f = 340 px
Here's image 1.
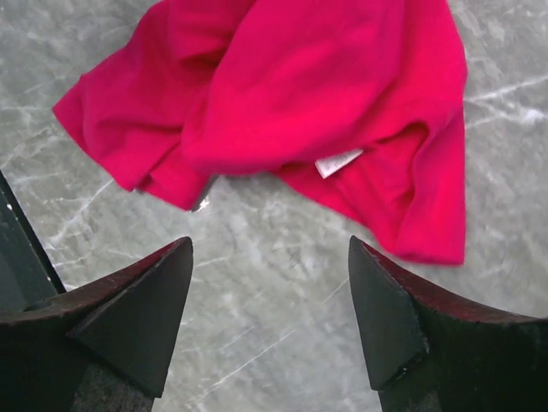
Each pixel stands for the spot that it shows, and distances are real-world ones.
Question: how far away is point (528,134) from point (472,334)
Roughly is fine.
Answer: 30 centimeters.

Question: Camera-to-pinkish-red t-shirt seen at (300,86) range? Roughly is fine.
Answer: 24 centimeters.

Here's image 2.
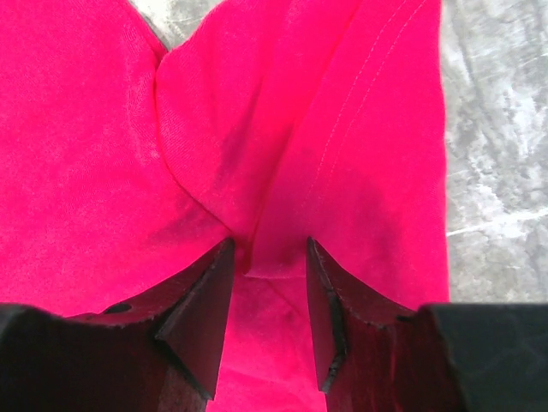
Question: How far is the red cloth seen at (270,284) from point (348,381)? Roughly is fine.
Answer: 10 centimeters.

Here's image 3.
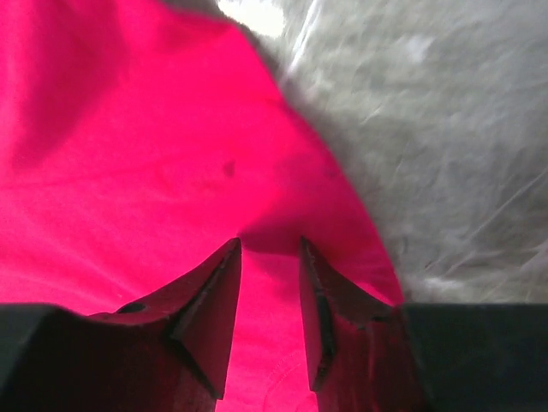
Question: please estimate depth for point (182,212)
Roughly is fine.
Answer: 16 centimeters.

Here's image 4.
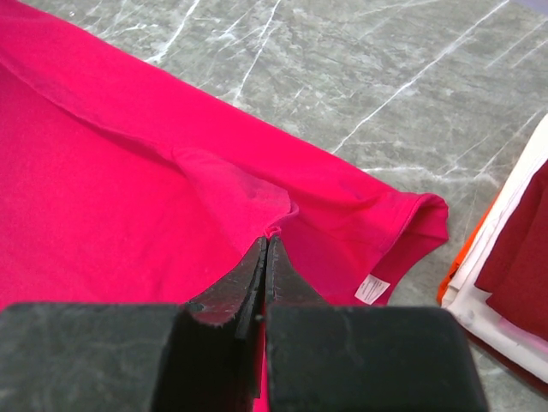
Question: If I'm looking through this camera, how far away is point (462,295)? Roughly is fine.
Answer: 25 centimeters.

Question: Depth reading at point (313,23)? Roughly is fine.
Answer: 39 centimeters.

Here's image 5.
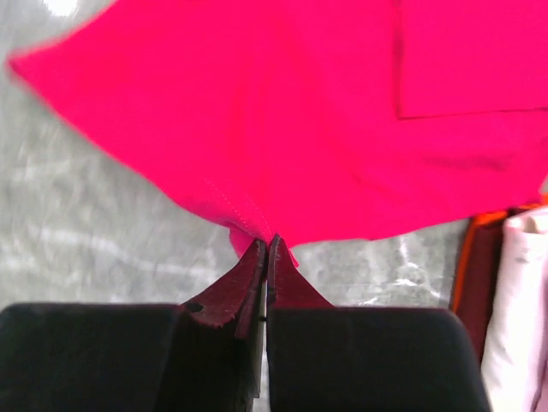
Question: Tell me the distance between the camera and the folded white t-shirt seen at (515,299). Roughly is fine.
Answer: 22 centimeters.

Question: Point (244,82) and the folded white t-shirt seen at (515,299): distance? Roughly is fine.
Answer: 23 centimeters.

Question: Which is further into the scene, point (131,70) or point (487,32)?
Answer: Point (487,32).

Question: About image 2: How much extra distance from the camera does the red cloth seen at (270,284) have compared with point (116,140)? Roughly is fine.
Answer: 4 centimeters.

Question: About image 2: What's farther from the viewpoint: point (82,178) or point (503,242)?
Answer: Point (503,242).

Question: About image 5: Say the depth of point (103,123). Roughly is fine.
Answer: 18 centimeters.

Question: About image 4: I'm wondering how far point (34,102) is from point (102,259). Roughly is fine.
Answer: 22 centimeters.

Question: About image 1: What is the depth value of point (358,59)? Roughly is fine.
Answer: 22 centimeters.

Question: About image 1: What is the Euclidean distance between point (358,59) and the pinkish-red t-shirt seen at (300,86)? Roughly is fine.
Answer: 4 centimeters.

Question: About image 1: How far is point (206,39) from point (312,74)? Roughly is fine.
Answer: 9 centimeters.

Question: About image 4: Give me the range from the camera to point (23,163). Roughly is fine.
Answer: 39 centimeters.

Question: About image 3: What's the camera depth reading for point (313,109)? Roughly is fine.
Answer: 12 centimeters.

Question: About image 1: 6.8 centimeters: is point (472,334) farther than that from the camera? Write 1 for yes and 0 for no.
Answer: 0

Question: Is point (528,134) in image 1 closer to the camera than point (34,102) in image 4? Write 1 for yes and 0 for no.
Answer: 1

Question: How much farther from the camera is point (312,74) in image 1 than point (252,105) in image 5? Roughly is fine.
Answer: 3 centimeters.

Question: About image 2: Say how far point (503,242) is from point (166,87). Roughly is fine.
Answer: 17 centimeters.

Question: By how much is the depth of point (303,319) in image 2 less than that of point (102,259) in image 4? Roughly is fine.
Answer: 18 centimeters.

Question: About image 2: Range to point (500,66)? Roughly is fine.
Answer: 13 centimeters.

